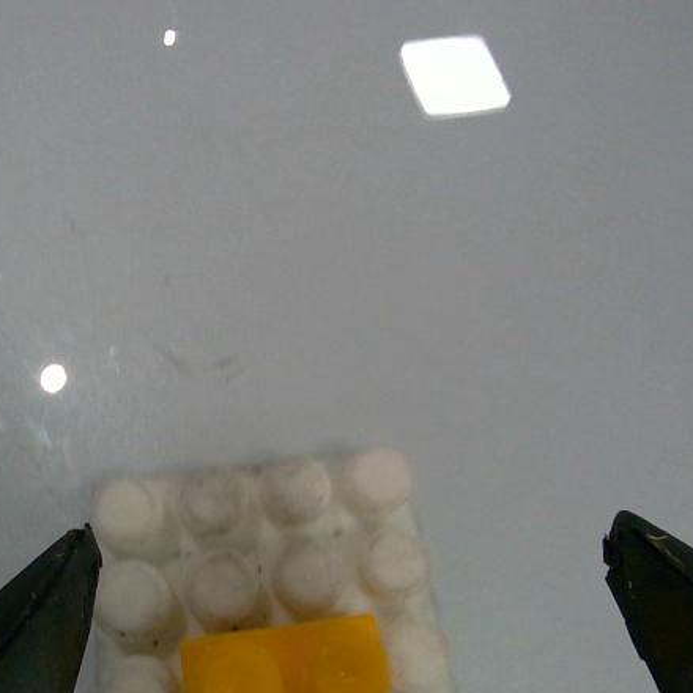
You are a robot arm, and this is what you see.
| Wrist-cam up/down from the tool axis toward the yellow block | down |
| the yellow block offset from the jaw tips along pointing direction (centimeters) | 3.4 |
